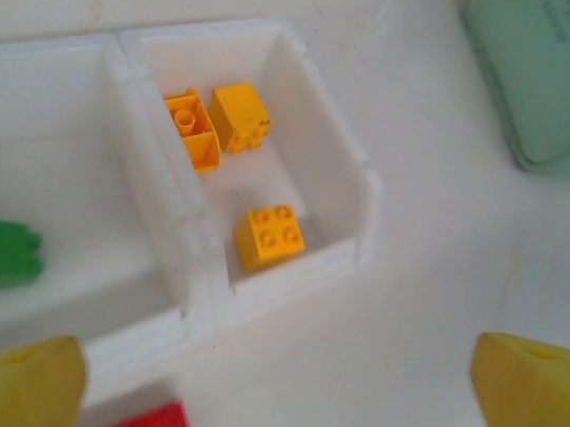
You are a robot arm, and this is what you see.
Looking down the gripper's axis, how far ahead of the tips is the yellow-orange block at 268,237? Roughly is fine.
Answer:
15 cm
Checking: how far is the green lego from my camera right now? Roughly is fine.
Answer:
22 cm
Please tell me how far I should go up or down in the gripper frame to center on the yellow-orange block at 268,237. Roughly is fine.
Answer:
6 cm down
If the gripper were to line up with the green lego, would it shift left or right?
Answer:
left
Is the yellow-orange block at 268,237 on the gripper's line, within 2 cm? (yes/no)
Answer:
no
